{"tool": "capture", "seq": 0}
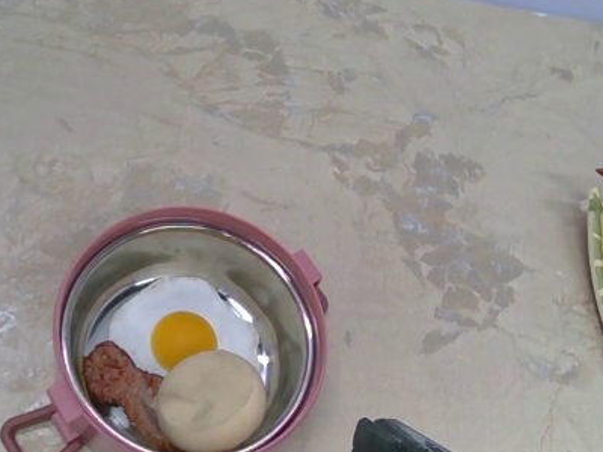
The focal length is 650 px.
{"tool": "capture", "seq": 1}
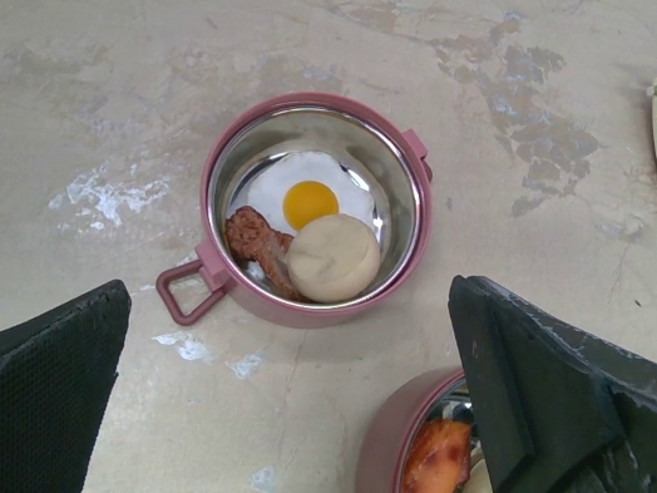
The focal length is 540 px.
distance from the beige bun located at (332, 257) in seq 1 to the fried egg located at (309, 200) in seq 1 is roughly 6.8 cm
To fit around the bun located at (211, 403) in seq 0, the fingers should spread 5.7 cm.
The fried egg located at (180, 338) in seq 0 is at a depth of 38.5 cm.
